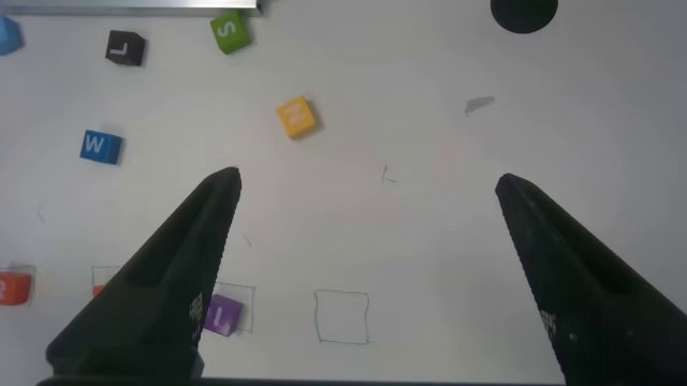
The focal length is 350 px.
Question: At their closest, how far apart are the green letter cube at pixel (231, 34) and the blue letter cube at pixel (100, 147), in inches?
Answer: 5

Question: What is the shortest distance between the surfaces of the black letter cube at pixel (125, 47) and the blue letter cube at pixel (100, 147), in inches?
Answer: 3

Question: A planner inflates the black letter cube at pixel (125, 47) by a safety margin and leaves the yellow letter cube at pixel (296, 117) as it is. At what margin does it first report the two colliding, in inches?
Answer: 6

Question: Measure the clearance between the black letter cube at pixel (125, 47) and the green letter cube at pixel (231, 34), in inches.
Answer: 3

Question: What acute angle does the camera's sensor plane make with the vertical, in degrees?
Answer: 83

